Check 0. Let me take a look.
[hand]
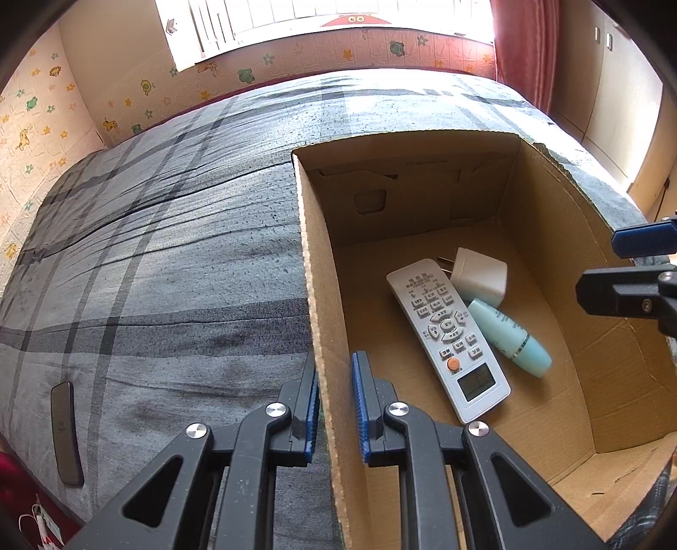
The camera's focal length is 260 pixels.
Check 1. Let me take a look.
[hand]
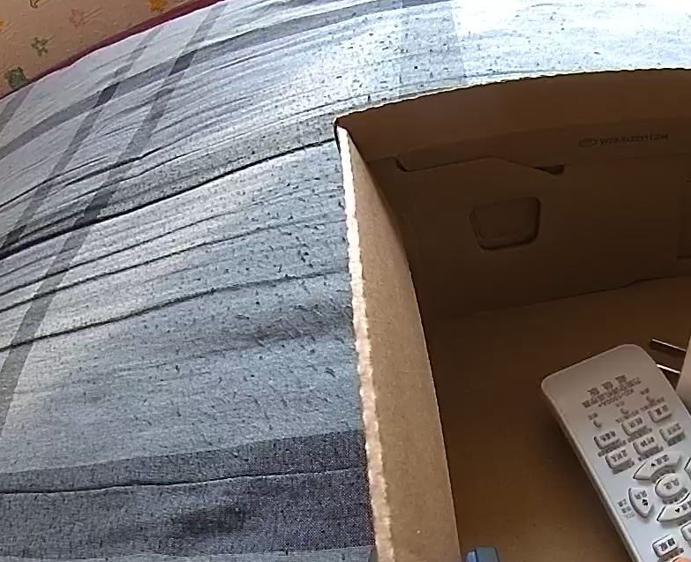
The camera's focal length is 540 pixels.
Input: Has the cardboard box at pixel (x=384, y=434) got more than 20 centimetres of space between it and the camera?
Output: no
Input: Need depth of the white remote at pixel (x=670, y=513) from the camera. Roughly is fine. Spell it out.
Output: fourteen centimetres
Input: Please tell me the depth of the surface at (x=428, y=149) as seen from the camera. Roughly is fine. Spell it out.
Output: twenty centimetres
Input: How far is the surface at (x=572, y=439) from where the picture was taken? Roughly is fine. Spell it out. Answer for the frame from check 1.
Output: seventeen centimetres
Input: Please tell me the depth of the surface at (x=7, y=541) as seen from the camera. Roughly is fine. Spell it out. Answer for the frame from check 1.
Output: twenty-four centimetres
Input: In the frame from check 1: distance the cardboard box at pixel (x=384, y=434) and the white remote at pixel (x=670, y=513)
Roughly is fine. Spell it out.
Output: twelve centimetres
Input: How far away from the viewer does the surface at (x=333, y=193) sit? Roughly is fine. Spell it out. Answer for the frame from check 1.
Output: thirty-six centimetres
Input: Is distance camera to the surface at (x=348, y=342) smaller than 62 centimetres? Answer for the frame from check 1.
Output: yes
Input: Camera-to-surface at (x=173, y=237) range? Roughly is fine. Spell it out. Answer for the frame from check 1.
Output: thirty-eight centimetres
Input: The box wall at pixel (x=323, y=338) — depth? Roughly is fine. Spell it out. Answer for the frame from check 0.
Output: ten centimetres
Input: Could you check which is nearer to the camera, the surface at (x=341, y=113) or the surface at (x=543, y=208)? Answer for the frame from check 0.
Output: the surface at (x=543, y=208)
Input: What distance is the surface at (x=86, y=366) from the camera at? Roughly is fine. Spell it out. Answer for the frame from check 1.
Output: thirty-two centimetres
